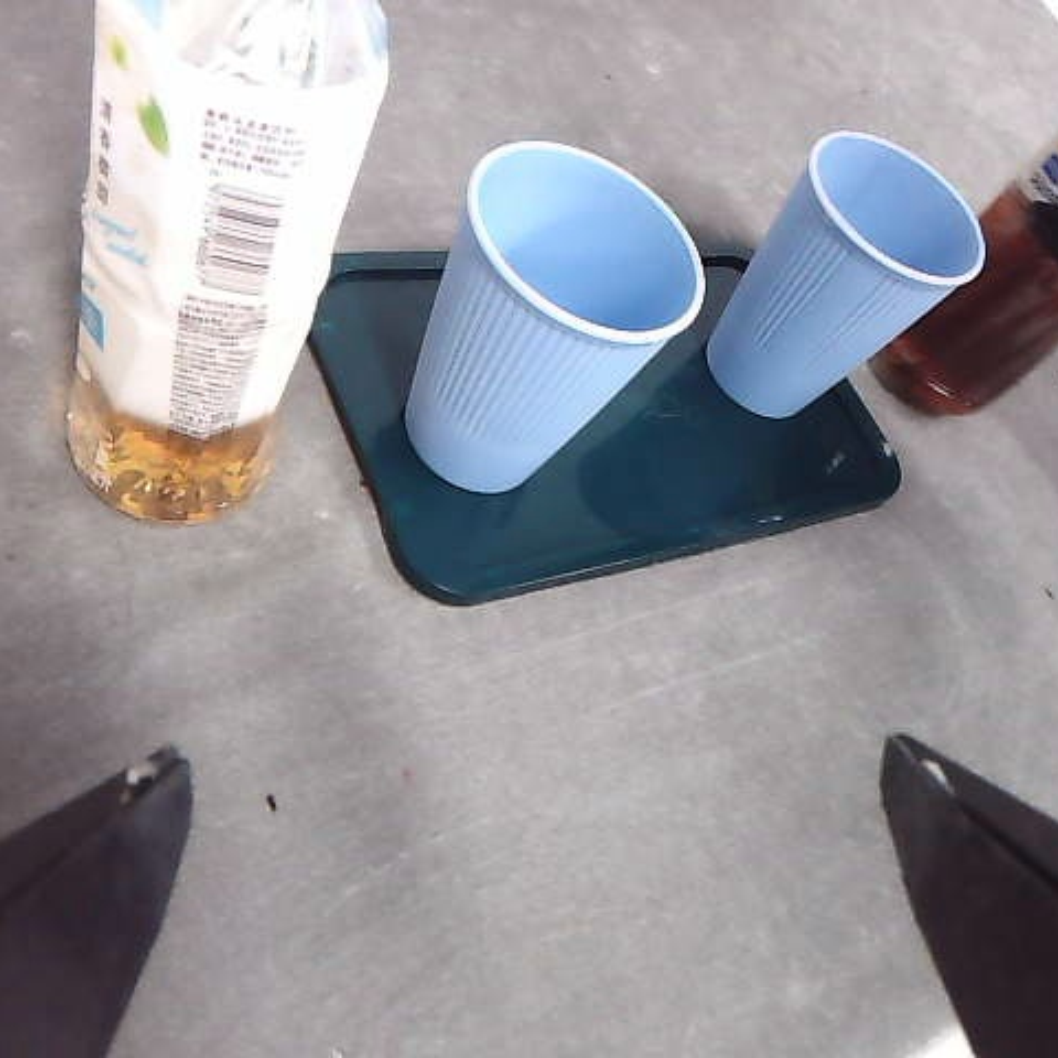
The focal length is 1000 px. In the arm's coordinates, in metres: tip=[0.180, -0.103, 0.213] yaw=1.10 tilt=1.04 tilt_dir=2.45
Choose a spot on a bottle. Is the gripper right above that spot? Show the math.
Bottle: pixel (236, 109)
Where the gripper would land: (291, 1054)
Gap right in the image ~ -0.059 m
Gap up in the image ~ 0.143 m
Image right, in the arm's axes = (cos(yaw), sin(yaw)) = (cos(1.10), sin(1.10)) = (0.454, 0.891)
Image up, in the arm's axes = (-sin(yaw), cos(yaw)) = (-0.891, 0.454)
Move = gap right * image right + gap up * image up = -0.059 * (0.454, 0.891) + 0.143 * (-0.891, 0.454) = (-0.154, 0.012) m
Goal = tip + move = (0.180, -0.103) + (-0.154, 0.012) = (0.026, -0.091) m
Distance to move = sqrt((-0.154)**2 + 0.012**2) = 0.154 m
Lined up (within 0.02 m)? 0.154 >= 0.02, so no
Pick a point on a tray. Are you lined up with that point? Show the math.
Tray: pixel (677, 472)
Where the gripper would land: (291, 1054)
Gap right in the image ~ 0.132 m
Gap up in the image ~ 0.232 m
Image right, in the arm's axes = (cos(yaw), sin(yaw)) = (cos(1.10), sin(1.10)) = (0.454, 0.891)
Image up, in the arm's axes = (-sin(yaw), cos(yaw)) = (-0.891, 0.454)
Move = gap right * image right + gap up * image up = 0.132 * (0.454, 0.891) + 0.232 * (-0.891, 0.454) = (-0.147, 0.223) m
Goal = tip + move = (0.180, -0.103) + (-0.147, 0.223) = (0.033, 0.120) m
Distance to move = sqrt((-0.147)**2 + 0.223**2) = 0.267 m
Lined up (within 0.02 m)? 0.267 >= 0.02, so no
